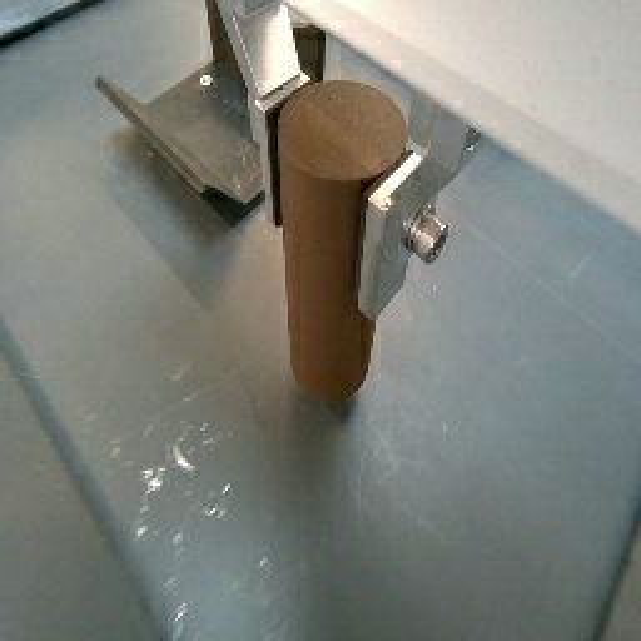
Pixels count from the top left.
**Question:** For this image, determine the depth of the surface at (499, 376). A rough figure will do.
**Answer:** Seen from the camera, the surface at (499, 376) lies at a depth of 22 centimeters.

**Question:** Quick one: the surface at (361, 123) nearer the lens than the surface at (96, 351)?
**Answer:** yep

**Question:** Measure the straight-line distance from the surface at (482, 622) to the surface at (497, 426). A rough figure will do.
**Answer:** The surface at (482, 622) and the surface at (497, 426) are 7 centimeters apart.

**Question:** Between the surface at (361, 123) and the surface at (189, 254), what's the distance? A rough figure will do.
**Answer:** The distance separating the surface at (361, 123) and the surface at (189, 254) is roughly 16 centimeters.

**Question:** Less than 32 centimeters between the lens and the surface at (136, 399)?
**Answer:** yep

